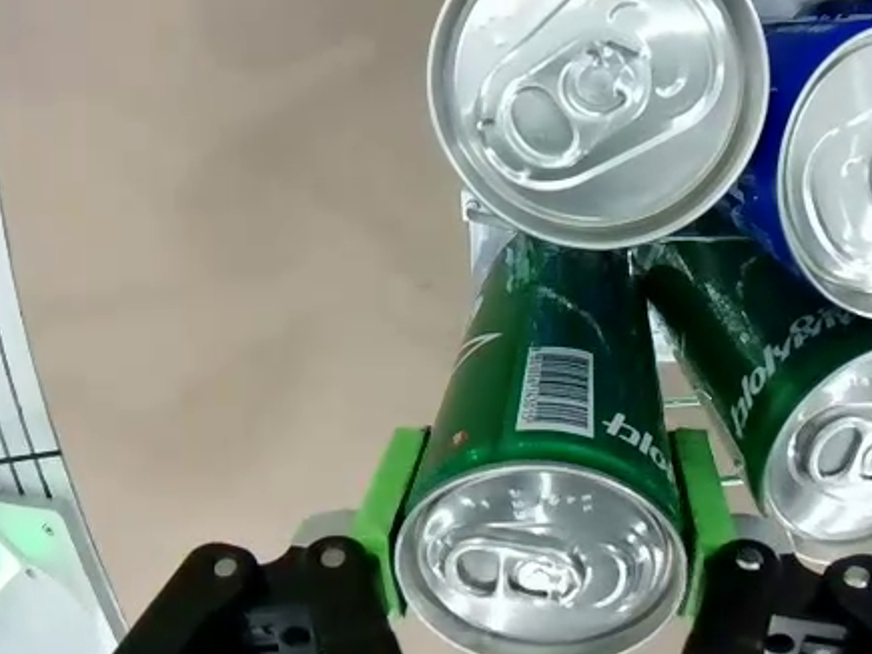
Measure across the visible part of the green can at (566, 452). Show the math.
True size ≈ 4.1 cm
Opposite edges: (428, 445), (671, 458)
Apparent size = sqrt((671 - 428)^2 + (458 - 445)^2) = 243 px
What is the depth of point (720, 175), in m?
0.109
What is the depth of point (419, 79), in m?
0.241
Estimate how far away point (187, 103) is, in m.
0.239
